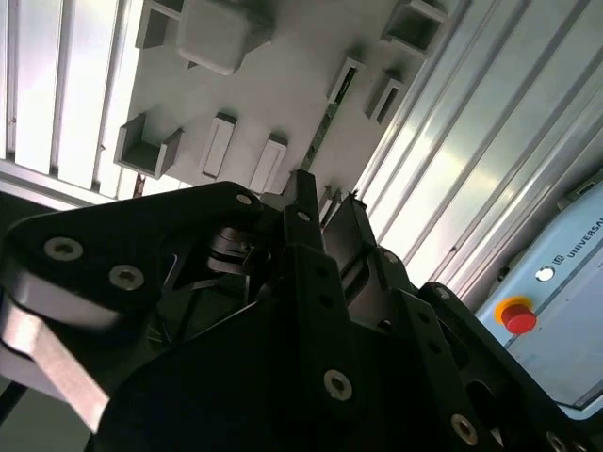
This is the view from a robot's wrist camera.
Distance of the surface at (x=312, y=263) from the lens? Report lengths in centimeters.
9.2
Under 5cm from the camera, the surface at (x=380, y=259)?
Nope
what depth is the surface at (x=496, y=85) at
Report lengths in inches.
12.0
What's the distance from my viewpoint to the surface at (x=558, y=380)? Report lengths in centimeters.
43.3
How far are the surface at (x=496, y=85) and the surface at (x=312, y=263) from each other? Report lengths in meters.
0.293
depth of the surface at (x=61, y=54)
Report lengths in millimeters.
301
